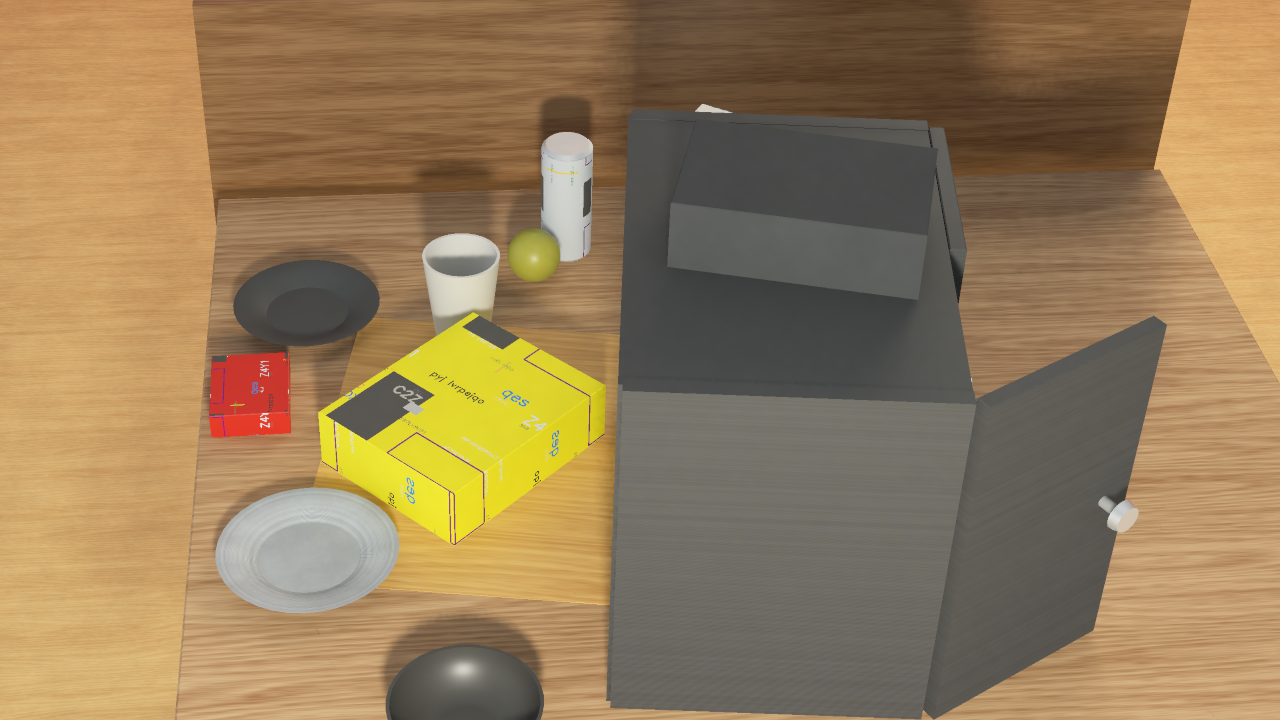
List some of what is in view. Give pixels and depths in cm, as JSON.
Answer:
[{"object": "ball", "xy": [534, 255], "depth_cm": 213.9}, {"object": "can", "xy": [567, 193], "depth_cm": 214.8}]

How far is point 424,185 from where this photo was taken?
2.35 meters

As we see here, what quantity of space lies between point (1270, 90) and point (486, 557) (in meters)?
2.73

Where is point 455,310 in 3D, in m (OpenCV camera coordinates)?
(-0.181, -0.048, 2.038)

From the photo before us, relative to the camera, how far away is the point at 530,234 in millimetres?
2149

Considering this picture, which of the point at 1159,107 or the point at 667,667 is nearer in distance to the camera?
the point at 667,667

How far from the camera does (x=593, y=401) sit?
76.41 inches

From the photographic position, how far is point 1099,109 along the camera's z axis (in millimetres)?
2383

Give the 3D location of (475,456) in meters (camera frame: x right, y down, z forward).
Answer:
(-0.147, 0.086, 1.859)

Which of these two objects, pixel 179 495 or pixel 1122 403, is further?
pixel 179 495

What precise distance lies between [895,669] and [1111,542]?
217 mm

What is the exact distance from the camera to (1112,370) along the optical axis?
1.58 m

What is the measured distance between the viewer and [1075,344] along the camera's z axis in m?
2.12

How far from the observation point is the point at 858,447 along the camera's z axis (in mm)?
1534

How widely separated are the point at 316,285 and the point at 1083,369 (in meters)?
0.90

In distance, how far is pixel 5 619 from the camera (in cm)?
284.6

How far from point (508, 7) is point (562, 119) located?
0.15m

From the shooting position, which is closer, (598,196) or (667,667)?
(667,667)
